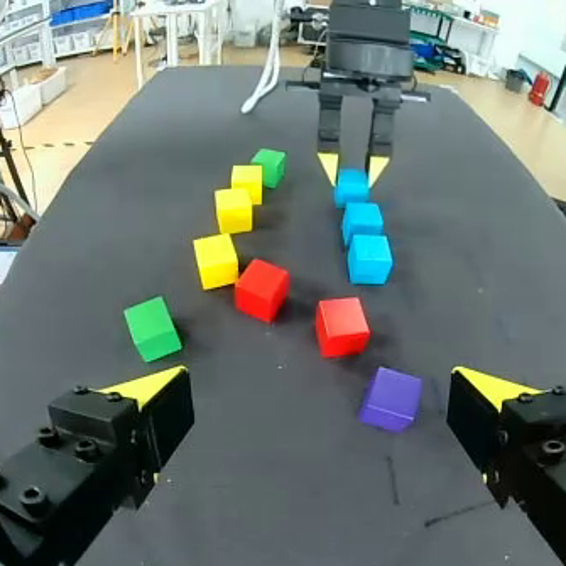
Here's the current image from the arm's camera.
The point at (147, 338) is 3.0 cm above the work surface.
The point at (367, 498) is 0.0 cm above the work surface.
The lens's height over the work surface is 22.9 cm.
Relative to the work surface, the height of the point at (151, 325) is 3.0 cm.
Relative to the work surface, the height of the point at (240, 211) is 2.5 cm.
